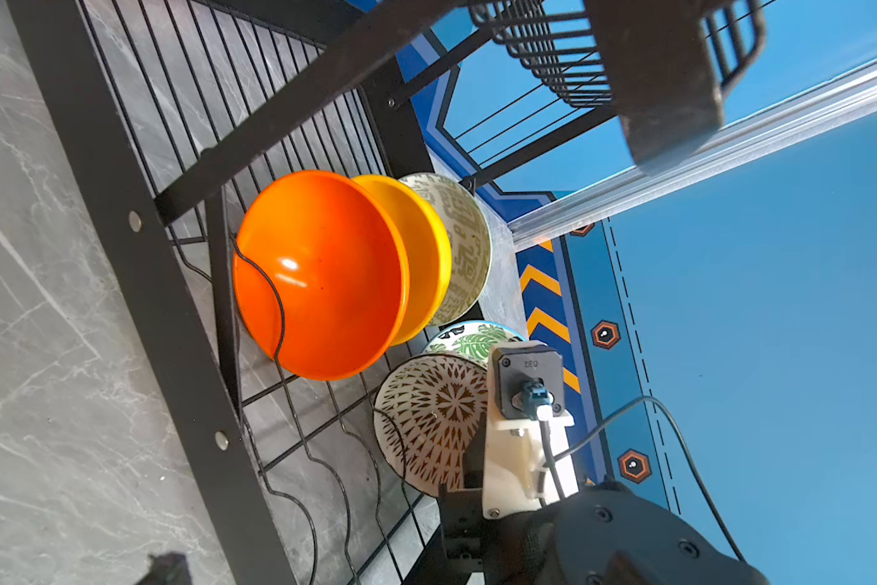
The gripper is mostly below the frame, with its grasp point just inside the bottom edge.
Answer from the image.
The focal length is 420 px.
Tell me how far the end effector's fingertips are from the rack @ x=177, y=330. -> 143 millimetres
